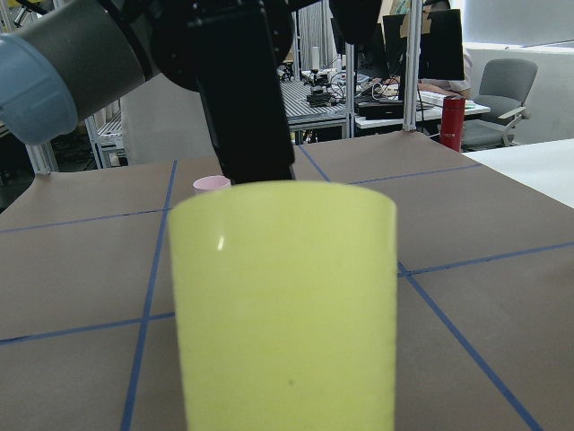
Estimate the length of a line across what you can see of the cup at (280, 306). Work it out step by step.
Physical size ≈ 7.5 cm
Edges: (176, 306), (395, 306)
Size in pixels = 395 - 176 = 219 px
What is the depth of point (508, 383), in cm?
44.7
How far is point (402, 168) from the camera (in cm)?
109.5
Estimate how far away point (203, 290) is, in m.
0.129
